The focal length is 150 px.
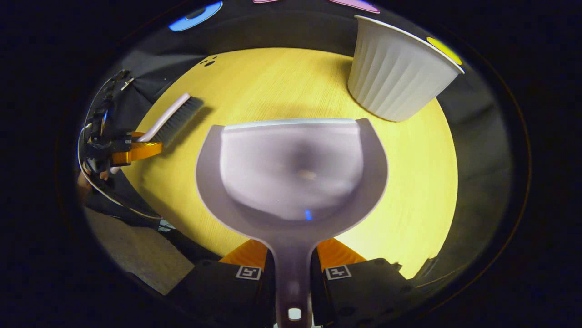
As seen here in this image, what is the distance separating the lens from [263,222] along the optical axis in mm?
154

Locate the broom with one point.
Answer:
(175, 119)

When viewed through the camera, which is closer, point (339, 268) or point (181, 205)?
point (339, 268)

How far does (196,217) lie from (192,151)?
0.469 ft

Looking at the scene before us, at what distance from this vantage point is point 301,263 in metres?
0.09

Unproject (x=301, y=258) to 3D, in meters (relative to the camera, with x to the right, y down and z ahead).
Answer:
(0.007, 0.080, 0.092)

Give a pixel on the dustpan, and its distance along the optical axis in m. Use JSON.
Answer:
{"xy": [291, 168], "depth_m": 0.179}

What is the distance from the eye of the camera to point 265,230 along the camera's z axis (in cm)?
13.3

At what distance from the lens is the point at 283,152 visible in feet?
0.59

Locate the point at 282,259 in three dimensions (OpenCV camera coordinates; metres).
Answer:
(-0.008, 0.080, 0.090)

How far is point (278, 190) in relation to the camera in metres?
0.17

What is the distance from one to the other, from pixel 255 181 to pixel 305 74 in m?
0.30

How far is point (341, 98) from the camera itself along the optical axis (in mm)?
254

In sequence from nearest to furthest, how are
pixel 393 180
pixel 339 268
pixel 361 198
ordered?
pixel 339 268, pixel 361 198, pixel 393 180

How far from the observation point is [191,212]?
20.5 centimetres

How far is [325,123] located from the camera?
0.17m

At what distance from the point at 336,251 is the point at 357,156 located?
0.426ft

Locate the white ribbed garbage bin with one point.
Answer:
(395,73)

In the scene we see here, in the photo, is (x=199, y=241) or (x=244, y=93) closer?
(x=199, y=241)

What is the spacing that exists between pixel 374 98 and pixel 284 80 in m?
0.20

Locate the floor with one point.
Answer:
(131, 250)
